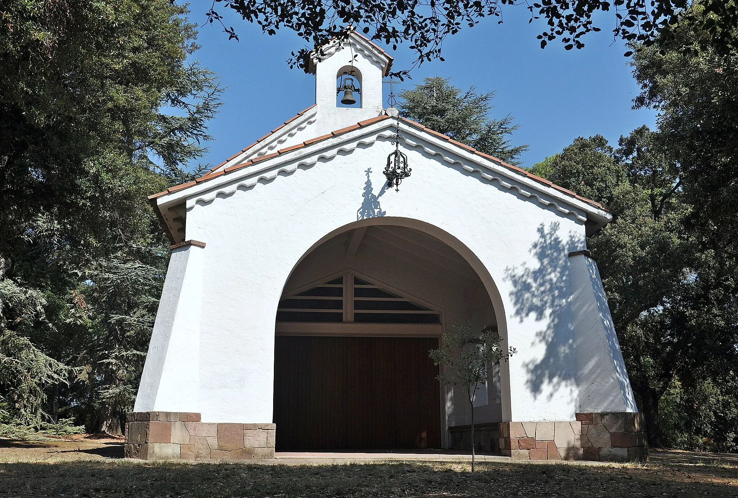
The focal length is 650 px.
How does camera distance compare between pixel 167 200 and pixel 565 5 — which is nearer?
pixel 565 5

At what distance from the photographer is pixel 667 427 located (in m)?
26.5

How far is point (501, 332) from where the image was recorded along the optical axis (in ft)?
41.1

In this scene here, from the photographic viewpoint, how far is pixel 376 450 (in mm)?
16484

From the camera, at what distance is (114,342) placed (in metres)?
22.8

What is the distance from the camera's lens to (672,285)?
60.2 feet

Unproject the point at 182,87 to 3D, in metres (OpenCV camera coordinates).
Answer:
(-8.39, -7.29, 29.33)

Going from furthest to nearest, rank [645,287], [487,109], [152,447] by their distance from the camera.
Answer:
[487,109], [645,287], [152,447]

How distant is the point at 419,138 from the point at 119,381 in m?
15.1

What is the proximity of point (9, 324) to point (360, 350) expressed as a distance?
425 inches

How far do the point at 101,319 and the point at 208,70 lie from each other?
12.4 m

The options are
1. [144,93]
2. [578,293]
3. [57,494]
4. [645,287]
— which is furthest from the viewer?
[645,287]

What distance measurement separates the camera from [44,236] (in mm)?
20594

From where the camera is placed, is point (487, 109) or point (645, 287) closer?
point (645, 287)

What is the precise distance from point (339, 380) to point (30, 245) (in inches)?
424

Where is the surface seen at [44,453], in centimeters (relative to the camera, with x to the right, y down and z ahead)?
(-688, 434, 1380)

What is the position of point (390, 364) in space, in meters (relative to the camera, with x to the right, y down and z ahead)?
(0.58, 3.10, 17.41)

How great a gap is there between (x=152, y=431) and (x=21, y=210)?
14.1 ft

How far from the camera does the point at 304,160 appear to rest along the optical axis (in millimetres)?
12664

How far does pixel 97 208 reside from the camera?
41.0 ft

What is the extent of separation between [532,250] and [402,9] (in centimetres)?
638

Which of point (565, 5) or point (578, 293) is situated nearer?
point (565, 5)

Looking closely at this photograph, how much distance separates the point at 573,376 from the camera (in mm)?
12117
